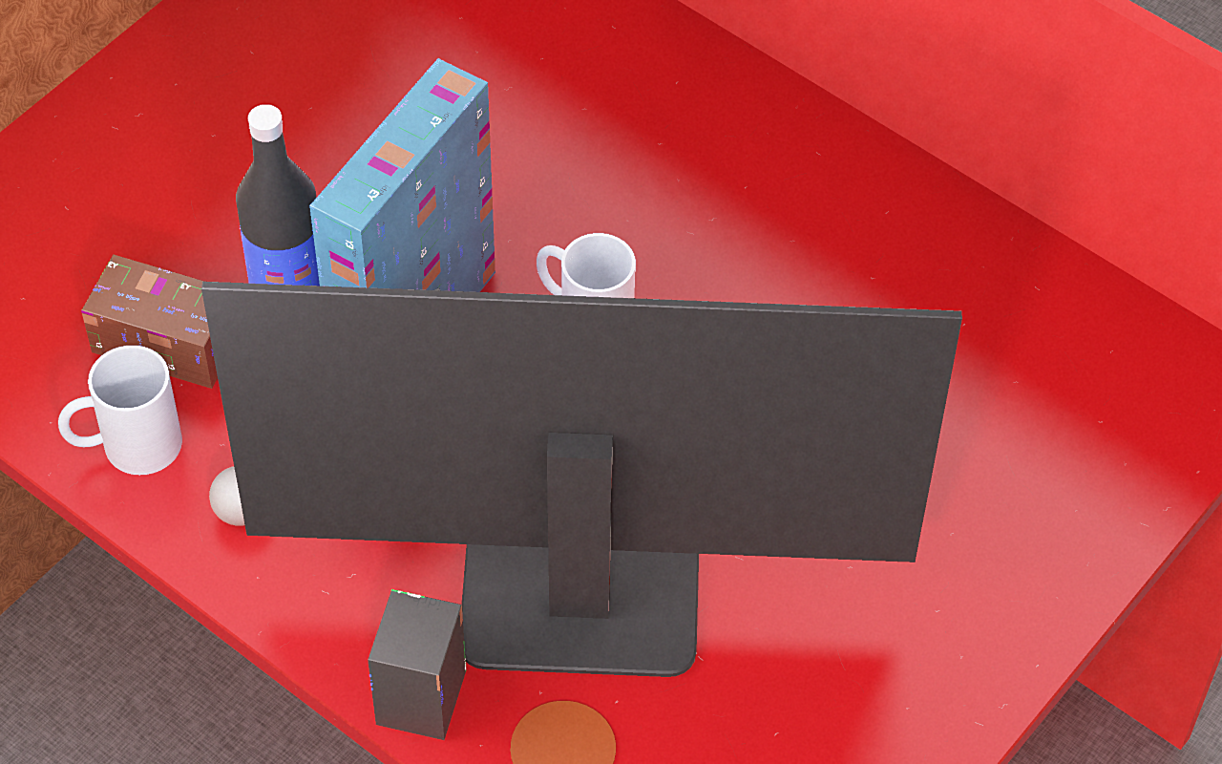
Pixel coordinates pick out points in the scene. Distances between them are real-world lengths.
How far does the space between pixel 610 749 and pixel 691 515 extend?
0.746ft

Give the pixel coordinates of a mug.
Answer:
(130, 411)

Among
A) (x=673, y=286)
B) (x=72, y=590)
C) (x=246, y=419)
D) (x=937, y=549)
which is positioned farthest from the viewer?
(x=72, y=590)

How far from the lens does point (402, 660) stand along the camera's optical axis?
7.994 feet

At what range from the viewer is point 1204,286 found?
2773 mm

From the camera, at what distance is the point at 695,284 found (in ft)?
9.274

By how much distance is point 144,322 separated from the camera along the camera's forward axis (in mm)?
2703

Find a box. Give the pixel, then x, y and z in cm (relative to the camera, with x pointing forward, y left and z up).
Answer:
(417, 664), at (243.4, 16.9, -24.6)

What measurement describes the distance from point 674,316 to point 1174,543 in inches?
26.40

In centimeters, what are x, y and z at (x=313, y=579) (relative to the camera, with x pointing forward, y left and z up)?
(262.4, 28.0, -18.5)

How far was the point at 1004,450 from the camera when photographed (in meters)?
2.716

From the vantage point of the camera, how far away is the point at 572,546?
8.167 ft

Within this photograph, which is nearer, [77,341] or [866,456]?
[866,456]

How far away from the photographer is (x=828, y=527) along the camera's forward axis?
2495 millimetres

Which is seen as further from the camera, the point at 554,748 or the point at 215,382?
the point at 215,382

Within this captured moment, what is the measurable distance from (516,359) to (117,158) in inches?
30.77

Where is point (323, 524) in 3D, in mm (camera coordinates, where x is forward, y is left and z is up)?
(2526, 261, -129)

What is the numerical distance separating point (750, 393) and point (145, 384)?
67.0 centimetres

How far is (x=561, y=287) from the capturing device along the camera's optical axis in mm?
2741
